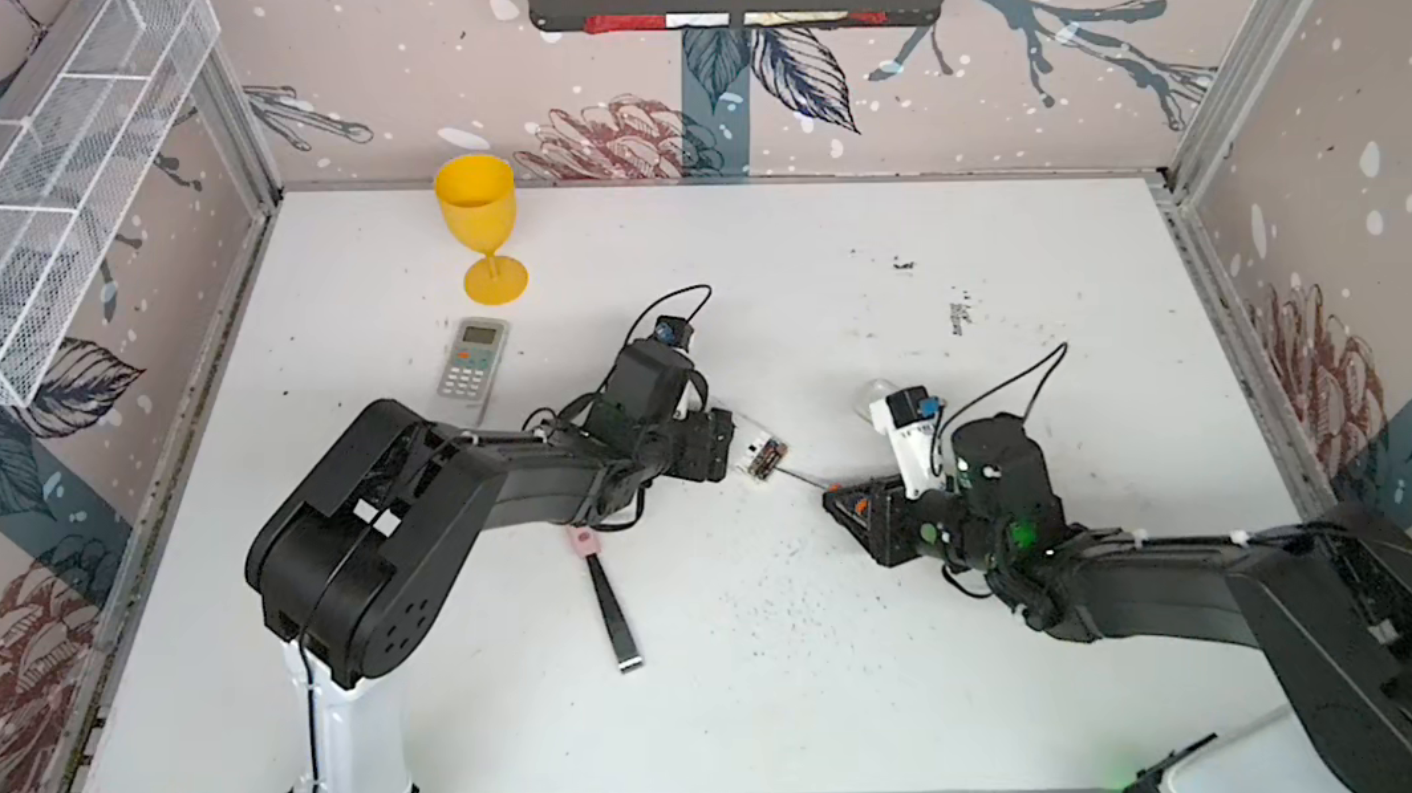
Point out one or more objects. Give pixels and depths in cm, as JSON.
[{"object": "grey small remote control", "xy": [475, 357], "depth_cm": 105.9}, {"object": "yellow plastic goblet", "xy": [478, 191], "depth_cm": 104.8}]
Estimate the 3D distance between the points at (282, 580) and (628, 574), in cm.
43.4
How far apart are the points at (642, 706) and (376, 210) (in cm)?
69.7
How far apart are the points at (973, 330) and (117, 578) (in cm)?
92.9
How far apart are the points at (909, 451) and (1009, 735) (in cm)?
24.9
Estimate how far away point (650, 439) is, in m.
0.834
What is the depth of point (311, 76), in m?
1.144
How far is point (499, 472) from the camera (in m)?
0.547
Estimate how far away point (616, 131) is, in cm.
122.7
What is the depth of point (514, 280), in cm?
113.7
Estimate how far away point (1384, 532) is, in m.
0.501
